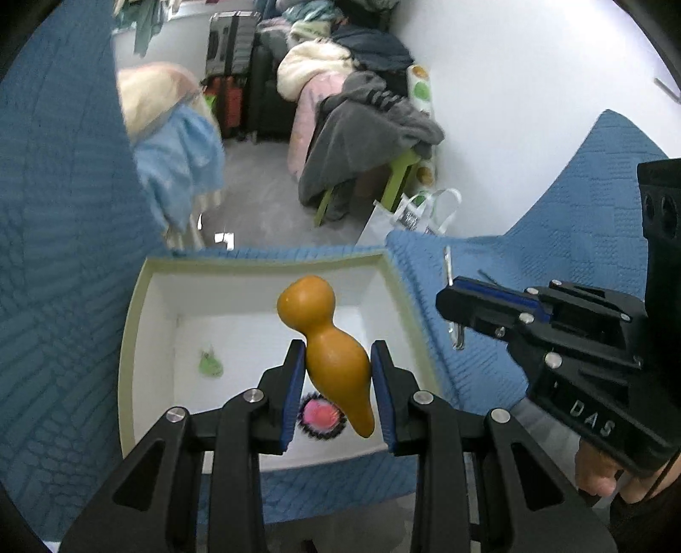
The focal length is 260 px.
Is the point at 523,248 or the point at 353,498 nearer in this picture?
the point at 353,498

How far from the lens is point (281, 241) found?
0.97 m

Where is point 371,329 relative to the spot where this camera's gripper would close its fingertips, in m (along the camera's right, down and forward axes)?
(0.040, 0.022, 0.172)

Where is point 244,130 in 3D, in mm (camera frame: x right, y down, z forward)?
(-577, -932, 1352)

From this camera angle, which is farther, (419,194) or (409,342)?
(419,194)

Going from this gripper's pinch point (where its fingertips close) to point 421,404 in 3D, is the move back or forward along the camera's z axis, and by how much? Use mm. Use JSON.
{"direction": "back", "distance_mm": 58}

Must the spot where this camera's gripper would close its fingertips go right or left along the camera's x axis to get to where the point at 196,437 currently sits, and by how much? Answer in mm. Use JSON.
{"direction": "left", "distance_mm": 42}

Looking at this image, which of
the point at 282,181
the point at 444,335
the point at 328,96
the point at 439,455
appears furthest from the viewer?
the point at 282,181

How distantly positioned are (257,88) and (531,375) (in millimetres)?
1566

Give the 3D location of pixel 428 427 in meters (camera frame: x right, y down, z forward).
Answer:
(0.026, 0.042, 0.064)

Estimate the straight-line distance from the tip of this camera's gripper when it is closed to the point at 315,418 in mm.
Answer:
152

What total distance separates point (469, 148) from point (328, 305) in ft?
3.00

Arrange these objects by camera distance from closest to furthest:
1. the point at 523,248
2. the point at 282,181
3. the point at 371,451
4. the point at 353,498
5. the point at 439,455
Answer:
the point at 439,455
the point at 371,451
the point at 353,498
the point at 523,248
the point at 282,181

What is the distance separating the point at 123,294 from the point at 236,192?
1.03 m

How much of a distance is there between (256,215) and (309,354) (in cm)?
101.8

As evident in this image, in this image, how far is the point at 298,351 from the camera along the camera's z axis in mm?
105

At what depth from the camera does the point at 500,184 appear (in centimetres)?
65.3

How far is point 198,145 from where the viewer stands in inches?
17.63

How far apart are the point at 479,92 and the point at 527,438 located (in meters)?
1.00

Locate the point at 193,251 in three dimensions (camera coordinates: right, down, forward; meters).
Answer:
(-0.207, -0.042, 0.334)

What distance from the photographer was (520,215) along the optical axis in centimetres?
60.6

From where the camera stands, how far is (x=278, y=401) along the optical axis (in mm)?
75

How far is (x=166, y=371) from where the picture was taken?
21.8 centimetres

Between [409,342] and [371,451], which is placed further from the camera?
[409,342]

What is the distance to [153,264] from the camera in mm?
197

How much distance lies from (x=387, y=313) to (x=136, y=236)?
0.921 feet

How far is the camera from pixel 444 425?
6.2 centimetres
